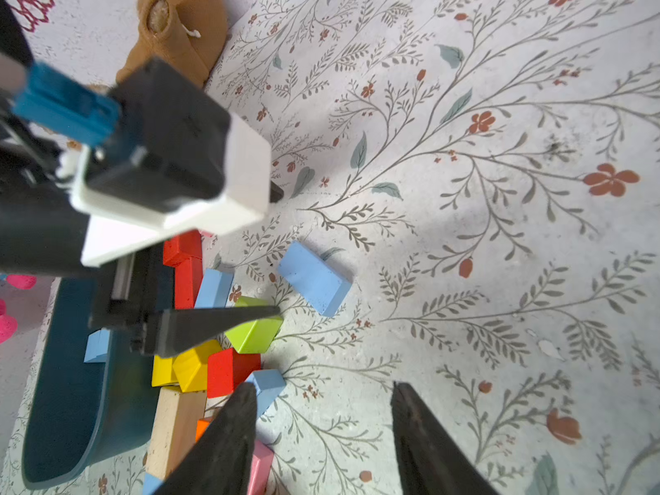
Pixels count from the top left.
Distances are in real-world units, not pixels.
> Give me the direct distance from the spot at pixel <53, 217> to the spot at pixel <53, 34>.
approx 56.9 centimetres
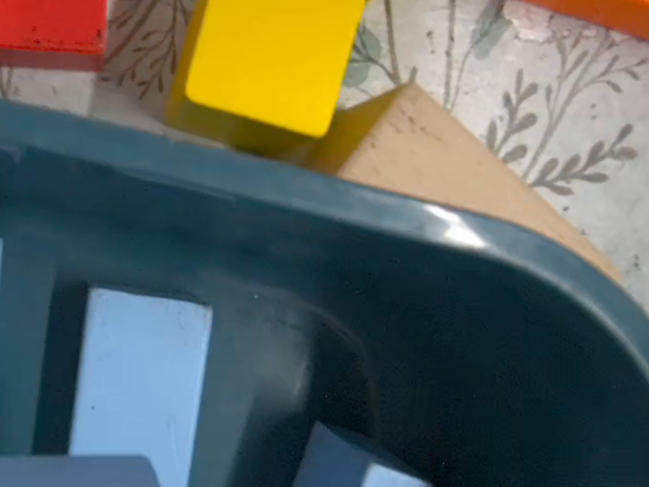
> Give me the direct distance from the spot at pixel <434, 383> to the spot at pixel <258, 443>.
approx 4.3 centimetres
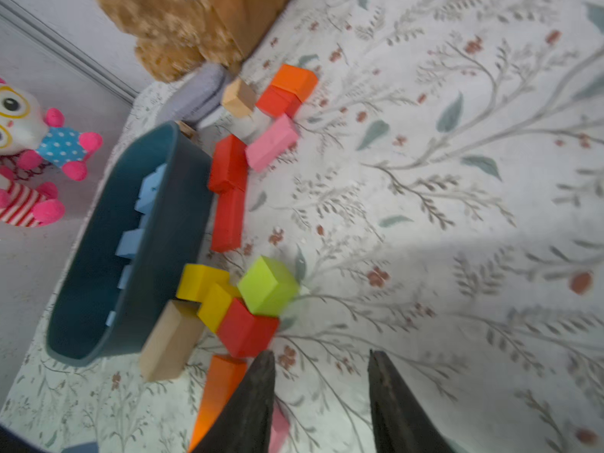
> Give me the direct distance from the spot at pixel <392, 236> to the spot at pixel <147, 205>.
approx 32.6 centimetres
